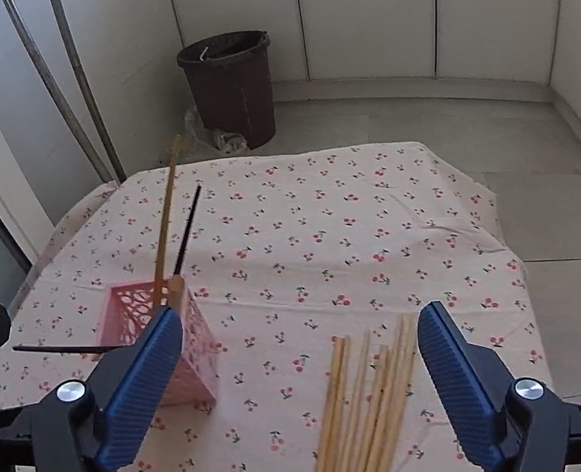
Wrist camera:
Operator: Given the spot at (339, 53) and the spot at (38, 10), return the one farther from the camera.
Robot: Seen from the camera, of the spot at (339, 53) and the spot at (38, 10) the further one is the spot at (339, 53).
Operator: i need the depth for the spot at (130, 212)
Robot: From where the picture was taken, the spot at (130, 212) is about 55.0 centimetres away.
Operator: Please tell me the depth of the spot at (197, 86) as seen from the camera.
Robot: The spot at (197, 86) sits 97.9 centimetres from the camera.
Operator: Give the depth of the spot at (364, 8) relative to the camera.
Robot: The camera is separated from the spot at (364, 8) by 99.4 centimetres.
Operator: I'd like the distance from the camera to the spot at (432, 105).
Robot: From the viewpoint of this photo, the spot at (432, 105) is 116.3 centimetres away.
